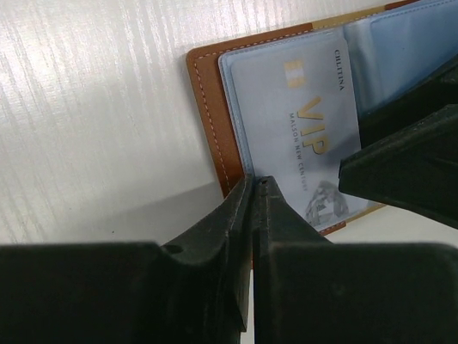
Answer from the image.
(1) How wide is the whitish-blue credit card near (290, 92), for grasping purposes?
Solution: 5.7 cm
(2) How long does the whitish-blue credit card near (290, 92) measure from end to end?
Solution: 9.1 cm
